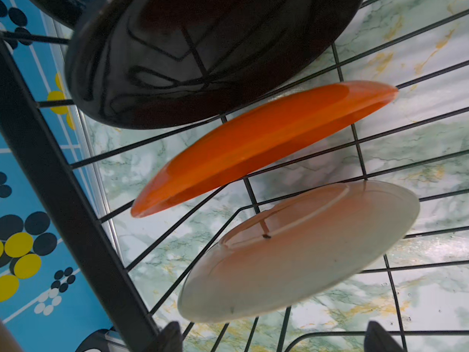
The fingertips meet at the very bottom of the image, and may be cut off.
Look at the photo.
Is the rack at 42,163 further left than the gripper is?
Yes

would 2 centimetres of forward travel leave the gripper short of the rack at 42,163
Yes

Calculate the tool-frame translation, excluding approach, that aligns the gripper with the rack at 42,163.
Left by 9.8 centimetres, up by 4.8 centimetres

